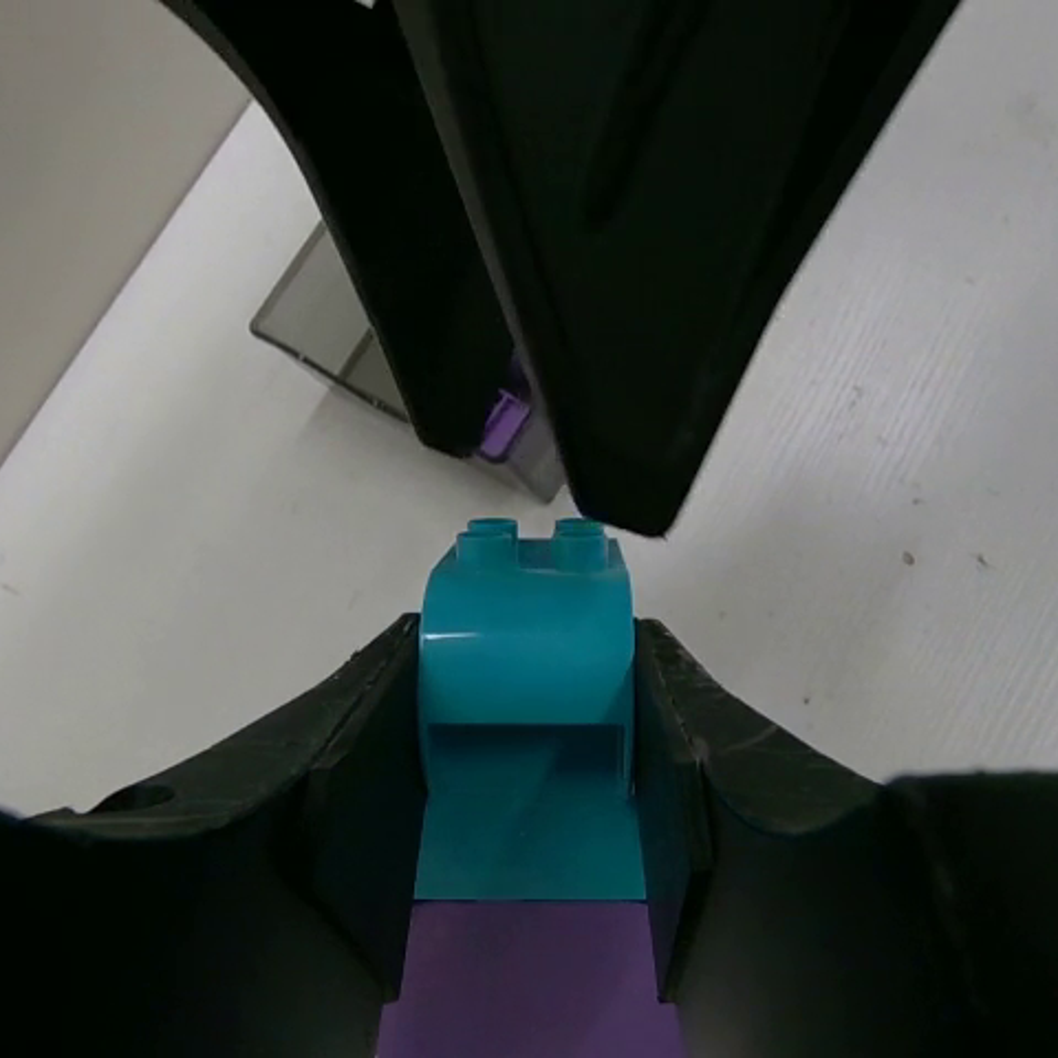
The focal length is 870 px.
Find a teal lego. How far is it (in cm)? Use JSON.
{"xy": [527, 618], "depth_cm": 12.9}
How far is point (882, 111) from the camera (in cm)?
8.7
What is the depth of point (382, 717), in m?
0.11
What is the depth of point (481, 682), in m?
0.13
